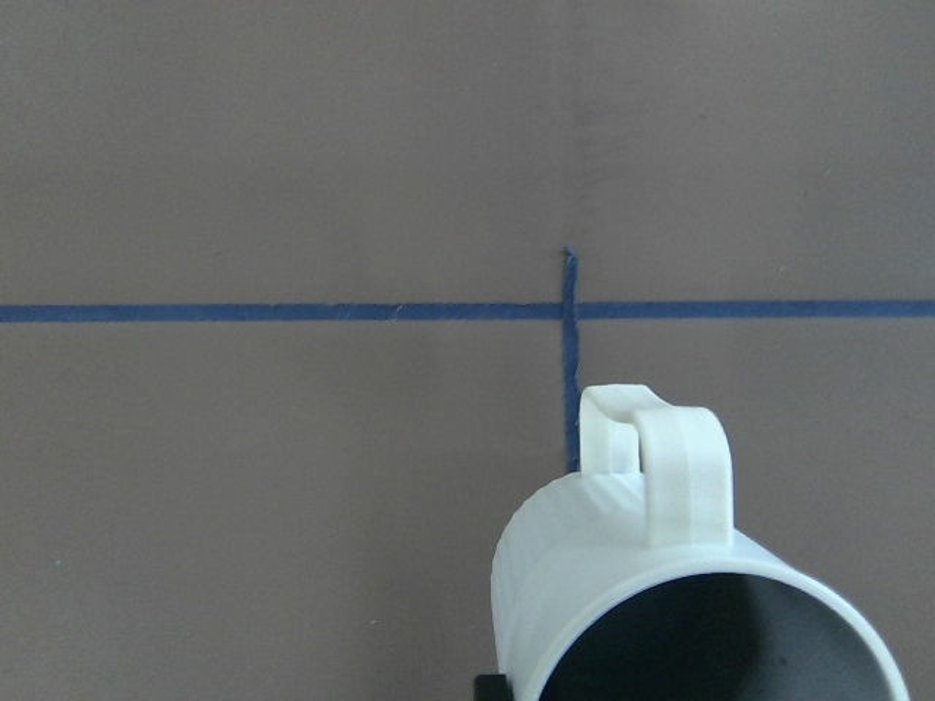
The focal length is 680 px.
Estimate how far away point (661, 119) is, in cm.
38.1
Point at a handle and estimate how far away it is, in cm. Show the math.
Position in the image: (647, 431)
Edges: (656, 396), (656, 545)
Apparent span = 545 − 396 = 149 px
Real span ≈ 3.8 cm
Depth = focal length × real span / apparent span = 680 × 3.8 / 149 = 17.3 cm
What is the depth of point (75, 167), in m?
0.38
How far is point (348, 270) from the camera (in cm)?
38.1
